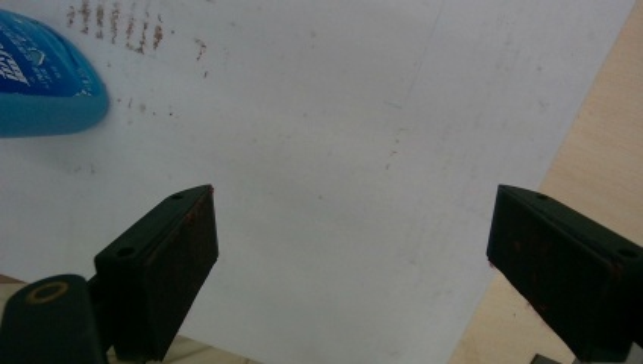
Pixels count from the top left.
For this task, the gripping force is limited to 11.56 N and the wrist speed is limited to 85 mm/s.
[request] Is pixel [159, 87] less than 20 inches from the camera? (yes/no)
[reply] yes
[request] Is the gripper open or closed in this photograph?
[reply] The gripper is open.
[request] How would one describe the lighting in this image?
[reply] The lighting is rather dim and subdued, although the main features of the scene remain visible.
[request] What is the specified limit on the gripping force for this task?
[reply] The gripping force is limited to 11.56 N.
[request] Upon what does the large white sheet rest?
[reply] A light wooden surface
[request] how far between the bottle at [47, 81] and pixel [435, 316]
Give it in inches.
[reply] 13.1 inches
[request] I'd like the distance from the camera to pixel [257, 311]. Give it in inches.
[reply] 11.3 inches
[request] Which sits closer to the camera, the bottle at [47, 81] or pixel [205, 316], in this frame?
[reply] the bottle at [47, 81]
